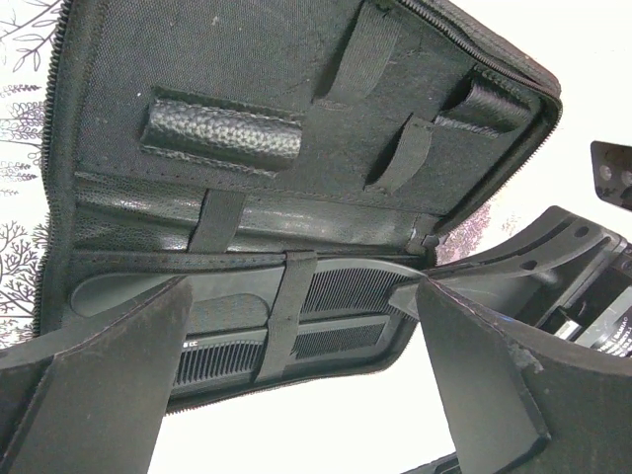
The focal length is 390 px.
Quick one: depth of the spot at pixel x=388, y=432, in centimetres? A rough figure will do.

About 37 cm.

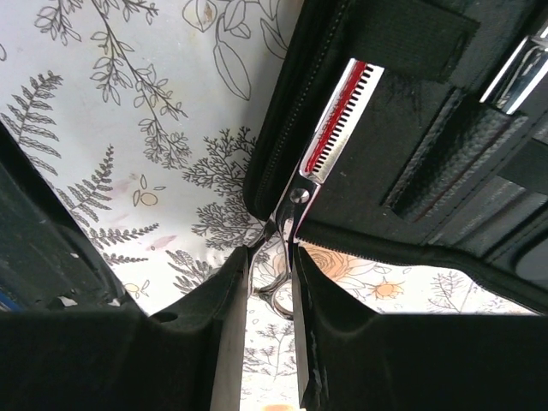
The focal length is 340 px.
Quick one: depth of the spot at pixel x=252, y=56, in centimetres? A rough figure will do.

About 10 cm.

